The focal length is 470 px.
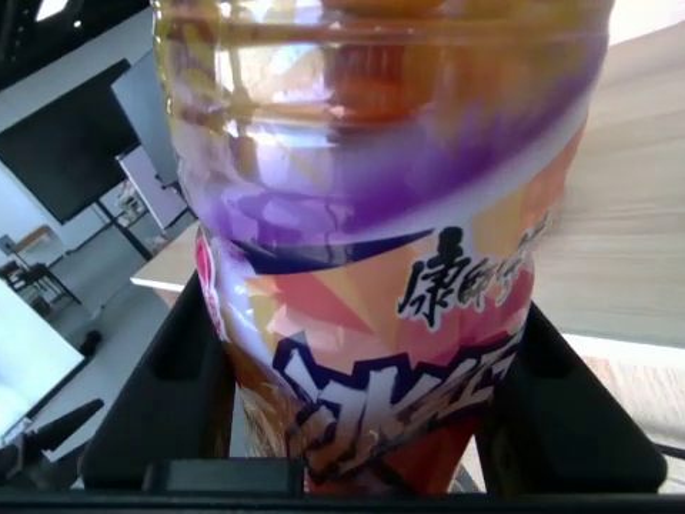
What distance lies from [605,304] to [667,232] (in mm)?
71

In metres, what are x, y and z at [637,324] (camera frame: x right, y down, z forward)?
(0.174, 0.040, 0.288)

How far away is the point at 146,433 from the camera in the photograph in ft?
0.218

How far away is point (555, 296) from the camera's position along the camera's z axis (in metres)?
0.338

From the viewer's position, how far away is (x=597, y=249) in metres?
0.351

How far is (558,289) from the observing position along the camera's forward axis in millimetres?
342

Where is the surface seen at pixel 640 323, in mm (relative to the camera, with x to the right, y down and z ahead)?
(176, 39, 287)

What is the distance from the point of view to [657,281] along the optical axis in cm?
30.2

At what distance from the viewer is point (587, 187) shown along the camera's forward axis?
16.29 inches

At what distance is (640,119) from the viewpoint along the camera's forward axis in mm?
448

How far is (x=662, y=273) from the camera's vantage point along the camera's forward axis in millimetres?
305

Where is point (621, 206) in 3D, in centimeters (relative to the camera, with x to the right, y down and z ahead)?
(21.4, -3.9, 37.3)

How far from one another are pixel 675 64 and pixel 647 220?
0.250 m

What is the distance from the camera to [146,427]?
2.65 inches
